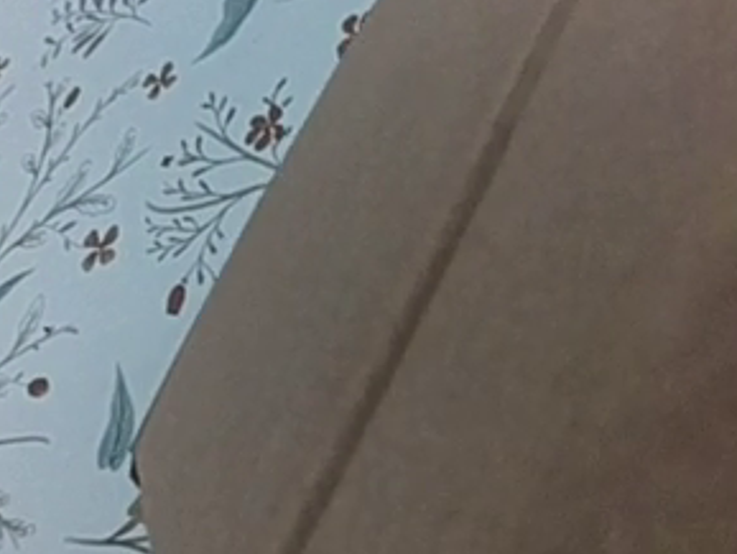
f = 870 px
Query: Tell me if the surface at (261, 164) is nearer to the camera than 90 mm.
Result: no
Query: From the camera's point of view, is the surface at (212, 333) or the surface at (269, 11) farther away?
Result: the surface at (269, 11)
Query: If I drew a straight line from the surface at (136, 374) to the surface at (95, 381), how long would it be? In millimeters, please.
Result: 14 mm
Query: Distance of the surface at (133, 299) from the lens? In millimeters, please.
Result: 221 mm
Query: Say the depth of the surface at (6, 348). In millimeters, please.
Result: 238 mm
Query: camera to the surface at (95, 381) distance pls
In millimeters, please.
Result: 217 mm
